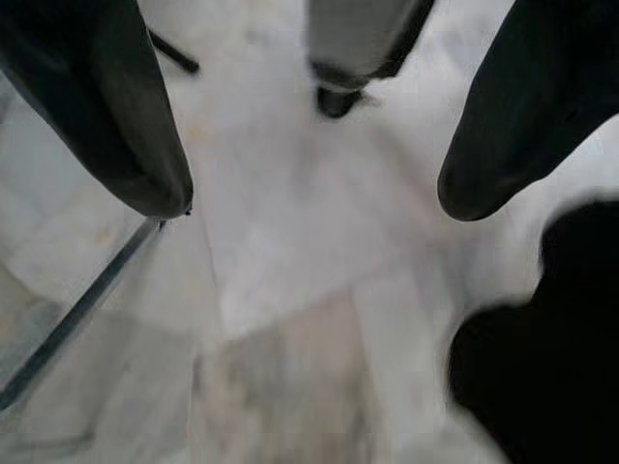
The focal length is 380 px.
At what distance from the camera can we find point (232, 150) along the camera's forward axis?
0.625 m

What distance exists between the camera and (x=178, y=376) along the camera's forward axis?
0.646m

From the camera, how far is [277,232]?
63.4 cm

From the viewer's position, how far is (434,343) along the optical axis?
2.114 ft

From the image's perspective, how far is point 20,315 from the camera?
0.641 metres

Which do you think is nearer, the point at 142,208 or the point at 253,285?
the point at 142,208

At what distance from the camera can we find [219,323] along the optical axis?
0.640m

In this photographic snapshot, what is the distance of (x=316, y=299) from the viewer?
640 millimetres

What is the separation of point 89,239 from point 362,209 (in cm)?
44.9

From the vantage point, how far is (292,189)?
24.81 inches

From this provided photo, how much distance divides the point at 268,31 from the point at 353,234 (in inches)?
13.88

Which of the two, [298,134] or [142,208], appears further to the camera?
[298,134]

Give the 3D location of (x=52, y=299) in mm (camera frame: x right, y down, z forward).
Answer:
(-427, 101, 638)

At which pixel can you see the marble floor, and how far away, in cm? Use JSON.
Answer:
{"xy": [291, 319], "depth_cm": 64.1}

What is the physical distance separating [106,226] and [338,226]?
1.237 feet

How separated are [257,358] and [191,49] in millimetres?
513

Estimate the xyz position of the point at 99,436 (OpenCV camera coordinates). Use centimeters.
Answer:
(-36.0, 33.8, 65.6)

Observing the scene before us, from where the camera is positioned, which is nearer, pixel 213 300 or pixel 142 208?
pixel 142 208
